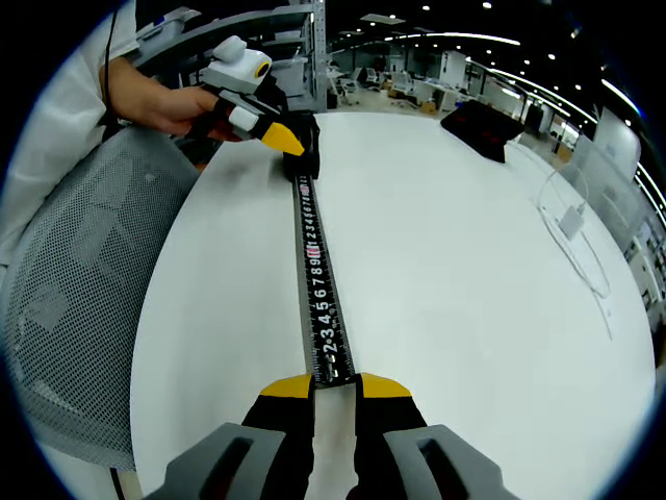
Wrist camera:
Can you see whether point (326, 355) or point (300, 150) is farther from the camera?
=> point (300, 150)
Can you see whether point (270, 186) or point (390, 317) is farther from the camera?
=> point (270, 186)
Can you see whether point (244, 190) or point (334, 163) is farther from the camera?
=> point (334, 163)
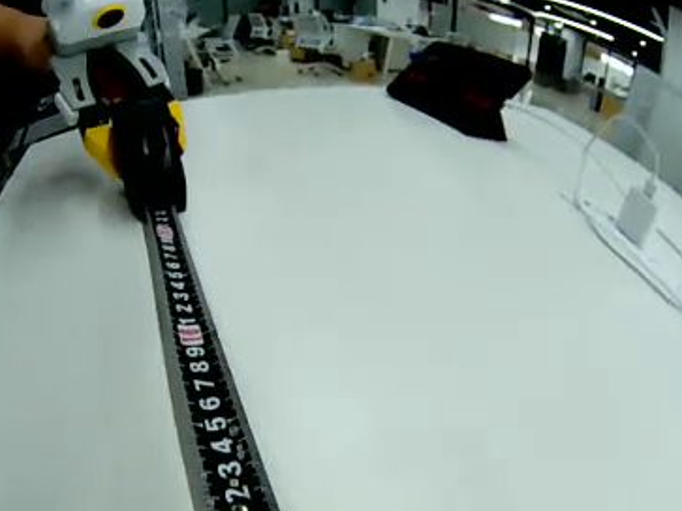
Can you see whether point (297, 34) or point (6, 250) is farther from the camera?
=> point (297, 34)
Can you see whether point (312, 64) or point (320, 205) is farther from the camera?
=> point (312, 64)
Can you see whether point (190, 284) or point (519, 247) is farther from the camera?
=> point (519, 247)
